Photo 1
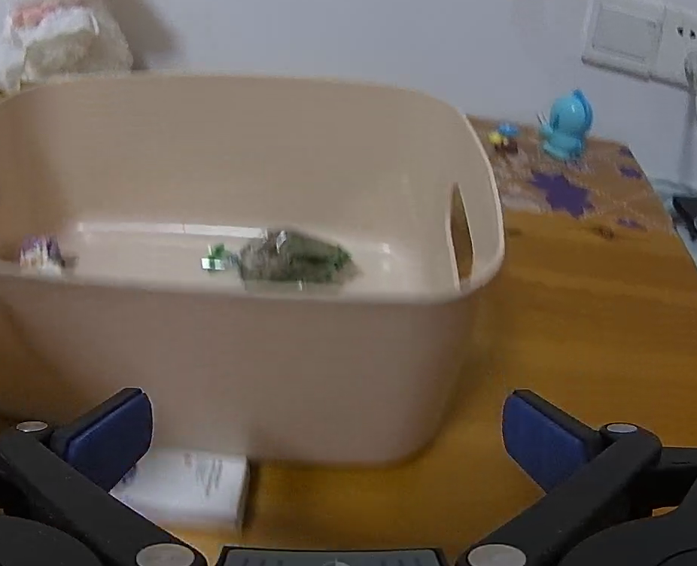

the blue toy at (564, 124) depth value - 51.3 cm
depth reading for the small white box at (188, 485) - 22.7 cm
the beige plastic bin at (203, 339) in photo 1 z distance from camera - 18.5 cm
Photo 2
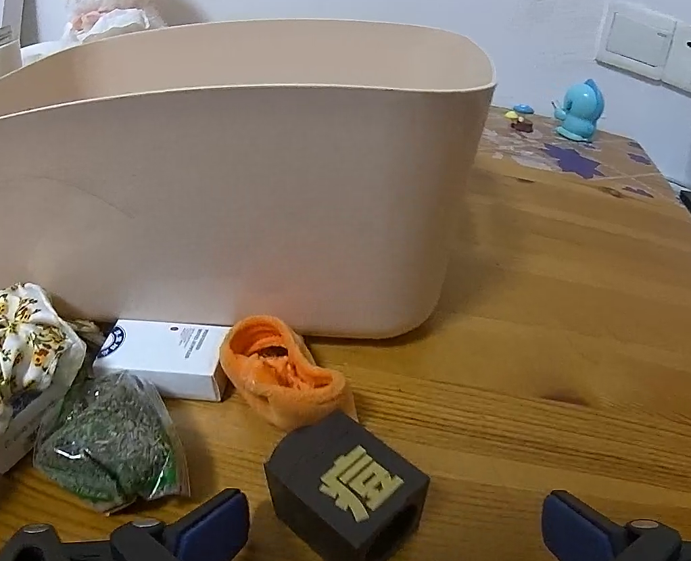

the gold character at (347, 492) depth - 13.2 cm
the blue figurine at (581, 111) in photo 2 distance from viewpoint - 48.0 cm
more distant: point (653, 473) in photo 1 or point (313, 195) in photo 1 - Point (313, 195) in photo 1
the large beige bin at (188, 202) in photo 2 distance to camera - 17.7 cm
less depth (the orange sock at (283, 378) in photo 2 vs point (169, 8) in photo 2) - The orange sock at (283, 378) in photo 2
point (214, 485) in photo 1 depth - 22.8 cm
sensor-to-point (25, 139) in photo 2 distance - 16.1 cm
